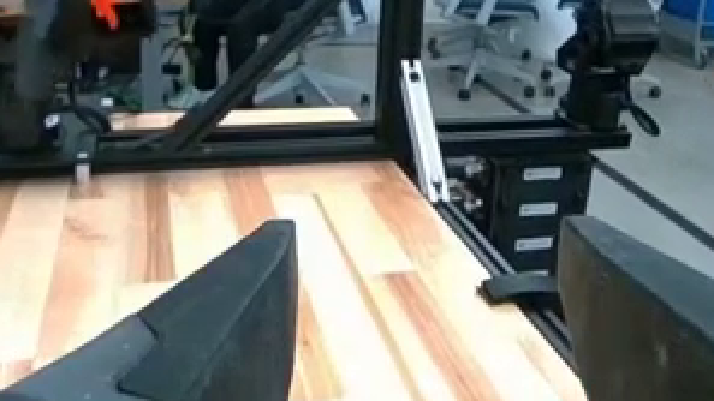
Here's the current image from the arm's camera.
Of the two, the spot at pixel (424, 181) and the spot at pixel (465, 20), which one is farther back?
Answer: The spot at pixel (465, 20).
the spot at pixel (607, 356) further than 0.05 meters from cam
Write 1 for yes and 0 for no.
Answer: 1
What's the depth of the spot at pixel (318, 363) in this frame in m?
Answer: About 0.490 meters.
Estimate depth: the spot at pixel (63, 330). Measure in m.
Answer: About 0.510 meters.
